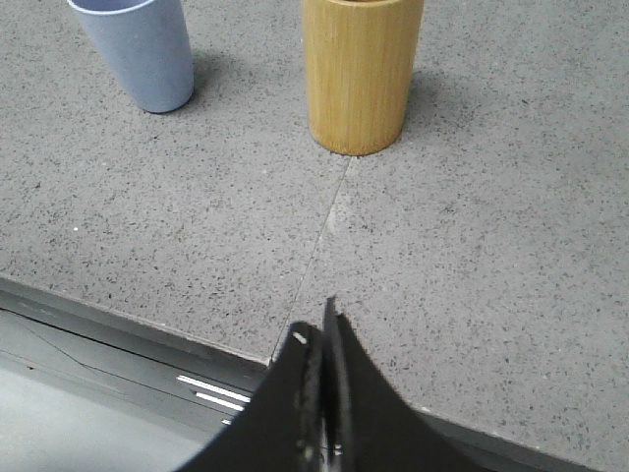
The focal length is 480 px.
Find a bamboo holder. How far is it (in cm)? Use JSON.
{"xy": [359, 43], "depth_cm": 30.3}
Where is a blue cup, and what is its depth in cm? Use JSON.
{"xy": [139, 36], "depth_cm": 35.3}
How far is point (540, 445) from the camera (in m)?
0.268
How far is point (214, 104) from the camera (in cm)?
43.4
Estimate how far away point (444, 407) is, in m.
0.282
